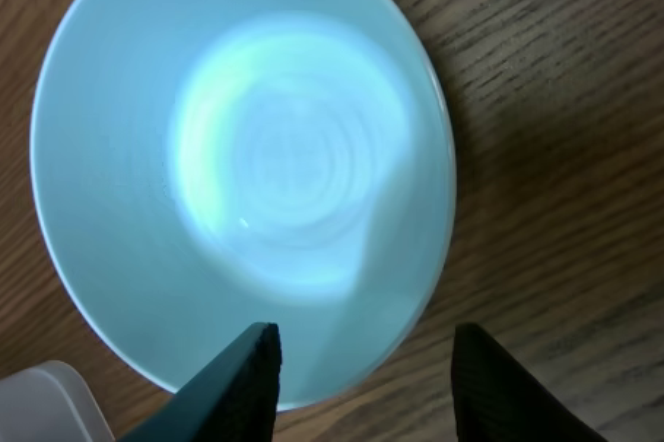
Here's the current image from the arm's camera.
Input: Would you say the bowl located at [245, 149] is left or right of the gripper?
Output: left
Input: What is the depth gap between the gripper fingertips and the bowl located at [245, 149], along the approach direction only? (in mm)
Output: 81
